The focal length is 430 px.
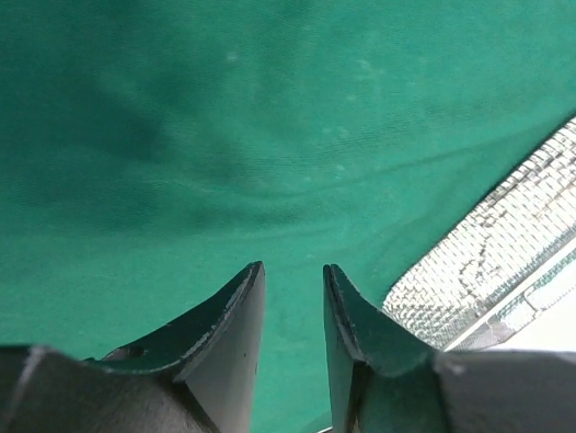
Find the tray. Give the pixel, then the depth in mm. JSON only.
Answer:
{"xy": [531, 228], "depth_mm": 296}

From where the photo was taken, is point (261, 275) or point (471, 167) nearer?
point (261, 275)

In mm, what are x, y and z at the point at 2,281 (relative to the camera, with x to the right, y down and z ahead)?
(-97, 22, 150)

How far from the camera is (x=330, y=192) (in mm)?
210

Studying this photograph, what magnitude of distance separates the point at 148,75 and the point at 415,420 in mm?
115

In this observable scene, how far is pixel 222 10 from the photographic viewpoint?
0.120m

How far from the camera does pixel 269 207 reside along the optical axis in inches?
7.70

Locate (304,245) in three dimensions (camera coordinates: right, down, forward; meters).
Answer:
(0.010, 0.016, 0.237)

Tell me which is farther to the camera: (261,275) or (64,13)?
(261,275)

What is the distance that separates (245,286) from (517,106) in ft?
0.681

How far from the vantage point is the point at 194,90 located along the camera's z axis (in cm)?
13.4

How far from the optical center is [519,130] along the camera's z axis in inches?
10.42

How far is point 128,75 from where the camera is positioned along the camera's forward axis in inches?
4.74

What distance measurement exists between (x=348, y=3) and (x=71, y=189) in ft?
0.347

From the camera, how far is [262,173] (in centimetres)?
17.7

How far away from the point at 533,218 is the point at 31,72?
12.04 inches

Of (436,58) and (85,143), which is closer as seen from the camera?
(85,143)

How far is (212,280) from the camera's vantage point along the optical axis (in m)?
0.217
